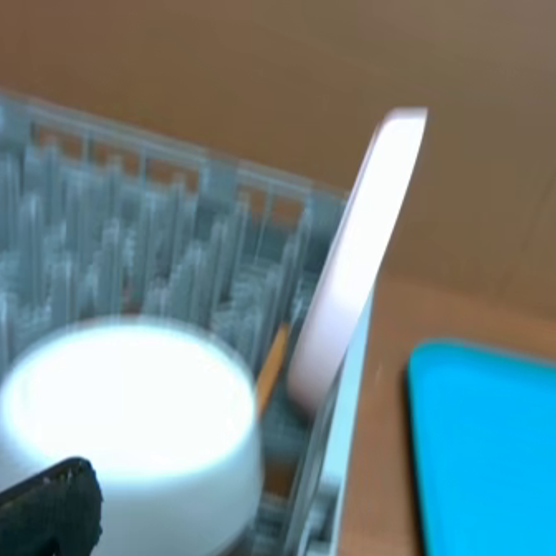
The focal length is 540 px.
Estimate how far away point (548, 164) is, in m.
0.564
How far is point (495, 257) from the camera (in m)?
0.616
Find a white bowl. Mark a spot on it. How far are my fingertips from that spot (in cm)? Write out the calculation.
Where the fingertips would meet: at (354, 490), depth ≈ 9.5 cm
White bowl: at (128, 394), depth ≈ 20.9 cm
Forward = object depth - fingertip depth = 20.9 - 9.5 = 11.4 cm
Right of the fingertips ≈ -9.0 cm
Down from the fingertips ≈ 0.3 cm
Straight-line distance = √(forward² + right² + down²) = √(11.4² + (-9.0)² + 0.3²) = 14.5 cm
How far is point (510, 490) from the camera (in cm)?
35.8
